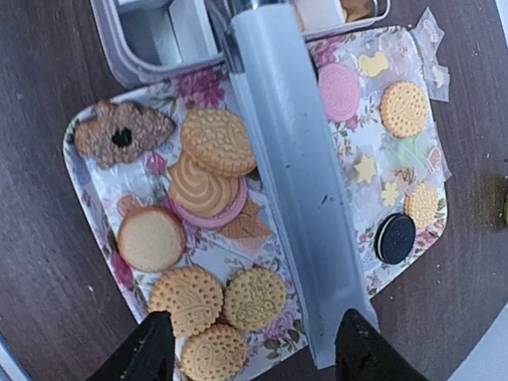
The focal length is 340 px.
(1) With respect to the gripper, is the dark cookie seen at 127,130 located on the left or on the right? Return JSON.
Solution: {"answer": "left"}
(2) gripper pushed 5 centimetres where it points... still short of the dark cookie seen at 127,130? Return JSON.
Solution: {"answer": true}
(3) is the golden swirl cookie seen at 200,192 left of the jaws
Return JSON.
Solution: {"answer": true}
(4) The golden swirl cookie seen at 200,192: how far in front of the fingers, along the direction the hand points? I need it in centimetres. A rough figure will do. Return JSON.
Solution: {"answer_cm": 10}
